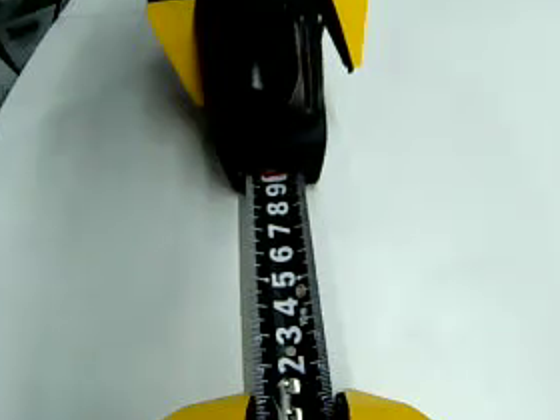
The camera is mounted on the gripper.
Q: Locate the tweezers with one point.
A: No tweezers in view, so I can't say.
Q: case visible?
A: yes
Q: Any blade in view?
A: yes
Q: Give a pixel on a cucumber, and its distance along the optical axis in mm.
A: I don't see the cucumber anywhere in the frame.
